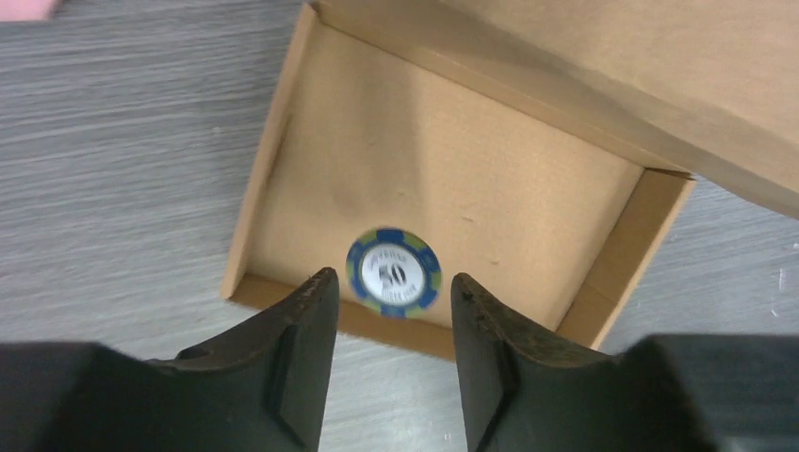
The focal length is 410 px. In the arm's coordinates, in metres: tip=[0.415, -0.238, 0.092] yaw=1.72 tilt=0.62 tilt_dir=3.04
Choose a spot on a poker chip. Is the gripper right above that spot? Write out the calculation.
Poker chip: pixel (392, 261)
Where the gripper would land: (392, 276)
Offset right in the picture ≈ 0.000 m
Offset up in the picture ≈ 0.005 m
Picture right, in the arm's axes = (cos(yaw), sin(yaw)) = (cos(1.72), sin(1.72)) = (-0.149, 0.989)
Picture up, in the arm's axes = (-sin(yaw), cos(yaw)) = (-0.989, -0.149)
Move = offset right × picture right + offset up × picture up = 0.000 × (-0.149, 0.989) + 0.005 × (-0.989, -0.149) = (-0.005, -0.001) m
New position = tip + move = (0.415, -0.238) + (-0.005, -0.001) = (0.410, -0.239) m
Distance to move = √((-0.005)² + (-0.001)²) = 0.005 m
Lined up (within 0.02 m)? 0.005 < 0.02, so yes
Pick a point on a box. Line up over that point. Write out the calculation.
Box: pixel (436, 138)
Where the gripper would land: (392, 276)
Offset right in the picture ≈ 0.033 m
Offset up in the picture ≈ 0.045 m
Picture right, in the arm's axes = (cos(yaw), sin(yaw)) = (cos(1.72), sin(1.72)) = (-0.149, 0.989)
Picture up, in the arm's axes = (-sin(yaw), cos(yaw)) = (-0.989, -0.149)
Move = offset right × picture right + offset up × picture up = 0.033 × (-0.149, 0.989) + 0.045 × (-0.989, -0.149) = (-0.049, 0.026) m
New position = tip + move = (0.415, -0.238) + (-0.049, 0.026) = (0.366, -0.212) m
Distance to move = √((-0.049)² + 0.026²) = 0.055 m
Lined up already (within 0.02 m)? 0.055 ≥ 0.02, so no
